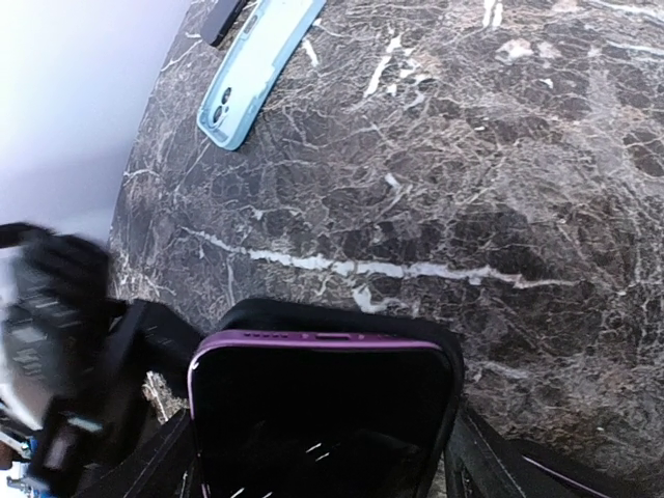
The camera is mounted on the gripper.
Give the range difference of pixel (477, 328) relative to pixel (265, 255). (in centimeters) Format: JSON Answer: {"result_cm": -8.7}
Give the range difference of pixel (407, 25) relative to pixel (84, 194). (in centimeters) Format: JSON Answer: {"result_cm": -30.0}
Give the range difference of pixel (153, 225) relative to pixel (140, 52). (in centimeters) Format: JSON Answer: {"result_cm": -10.6}
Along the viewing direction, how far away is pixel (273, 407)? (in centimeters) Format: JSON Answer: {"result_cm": 7.8}
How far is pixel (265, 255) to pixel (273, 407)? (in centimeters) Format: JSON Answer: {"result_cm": 13.5}
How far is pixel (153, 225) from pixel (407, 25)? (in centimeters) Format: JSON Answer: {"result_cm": 30.1}
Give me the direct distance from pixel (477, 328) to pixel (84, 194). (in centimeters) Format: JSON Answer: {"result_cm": 55.4}
